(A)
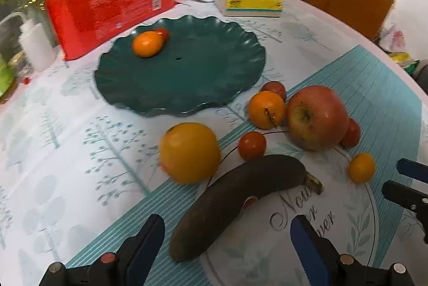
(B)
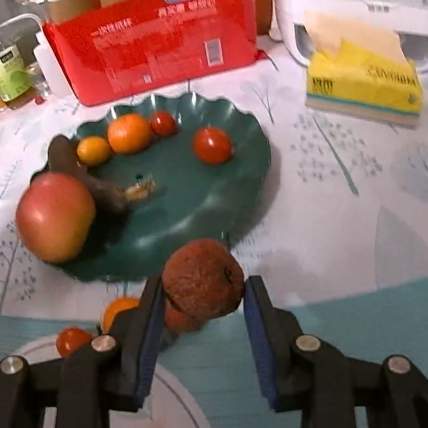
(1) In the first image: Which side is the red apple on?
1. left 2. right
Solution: 2.
